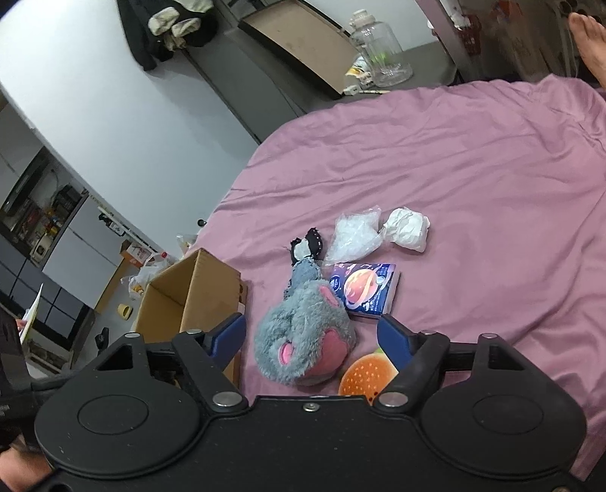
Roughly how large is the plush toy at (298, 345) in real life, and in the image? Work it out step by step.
Real size ≈ 9.4 cm
Endpoints: (263, 375), (344, 306)
Size in the image = √((344 − 263)² + (375 − 306)²) = 106 px
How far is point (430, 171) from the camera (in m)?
0.337
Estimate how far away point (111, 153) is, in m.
1.108
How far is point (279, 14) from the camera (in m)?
0.726
